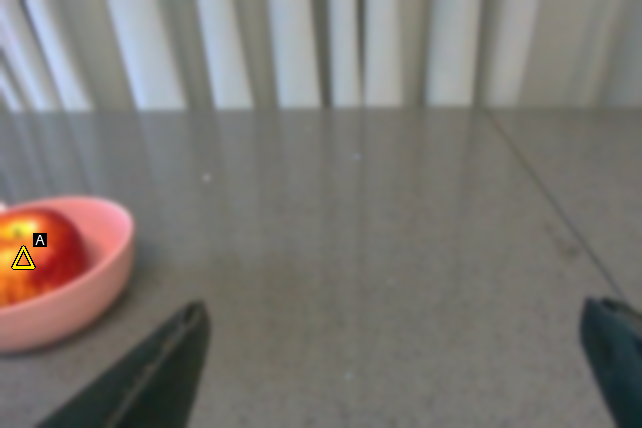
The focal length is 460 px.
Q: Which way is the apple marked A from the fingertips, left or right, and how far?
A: Left by 20.7 cm.
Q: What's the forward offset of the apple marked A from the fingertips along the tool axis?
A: Approx. 15.2 cm.
